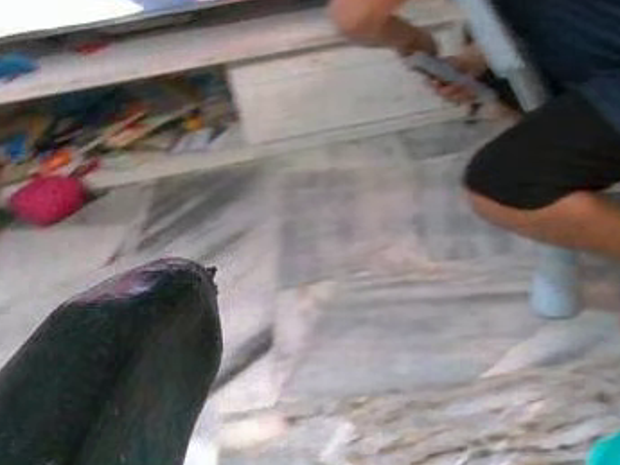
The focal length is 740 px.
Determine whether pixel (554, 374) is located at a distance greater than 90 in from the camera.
No
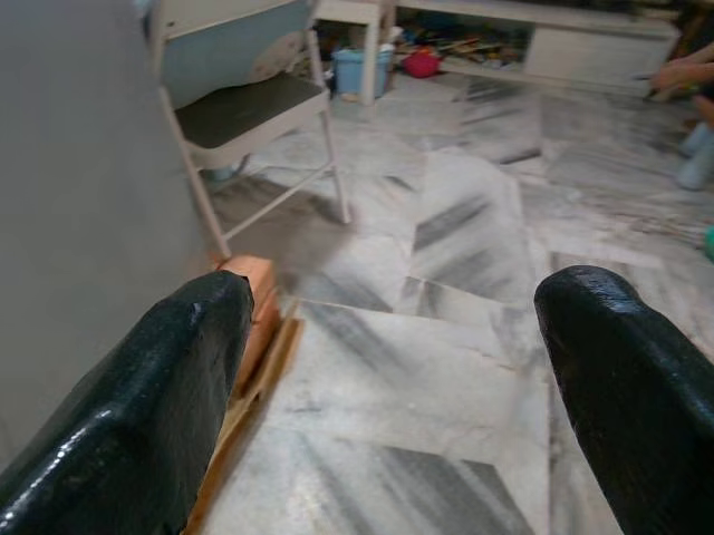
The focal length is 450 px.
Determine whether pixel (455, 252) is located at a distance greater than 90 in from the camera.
No
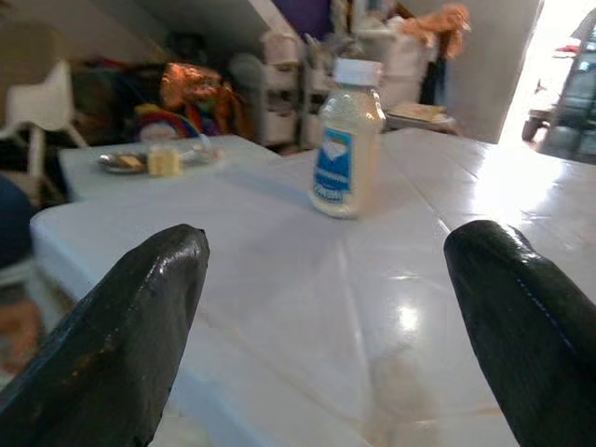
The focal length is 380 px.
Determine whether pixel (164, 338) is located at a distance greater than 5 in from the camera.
No
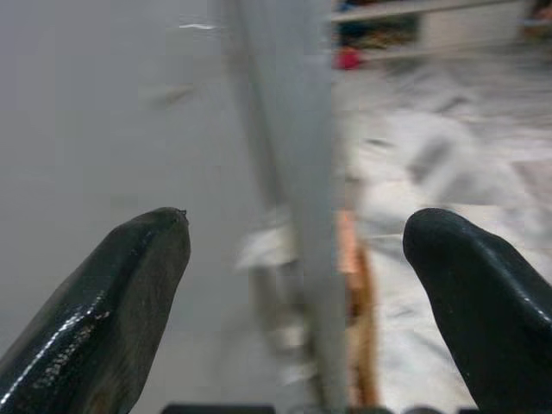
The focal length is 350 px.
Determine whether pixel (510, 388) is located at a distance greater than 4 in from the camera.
No
